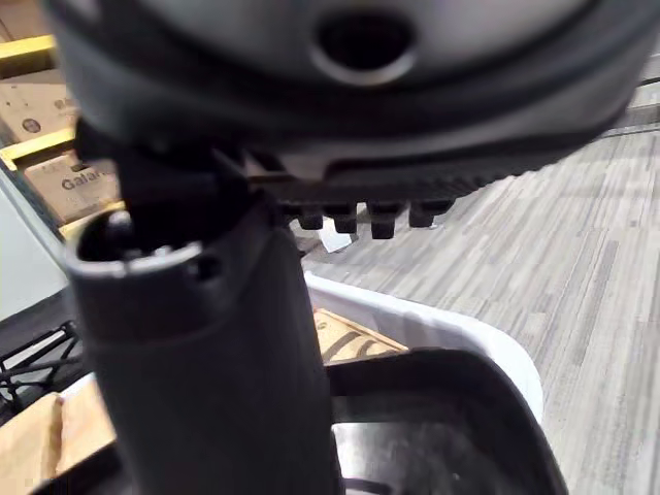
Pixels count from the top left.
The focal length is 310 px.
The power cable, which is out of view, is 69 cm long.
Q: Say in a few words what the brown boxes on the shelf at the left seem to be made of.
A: Brown cardboard
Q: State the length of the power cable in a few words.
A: 69 cm
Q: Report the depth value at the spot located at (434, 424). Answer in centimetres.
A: 17.2
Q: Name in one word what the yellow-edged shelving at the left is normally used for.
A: Storage
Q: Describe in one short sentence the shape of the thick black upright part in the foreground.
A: It is roughly cylindrical, like a tube.
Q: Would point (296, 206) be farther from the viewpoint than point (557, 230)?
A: no
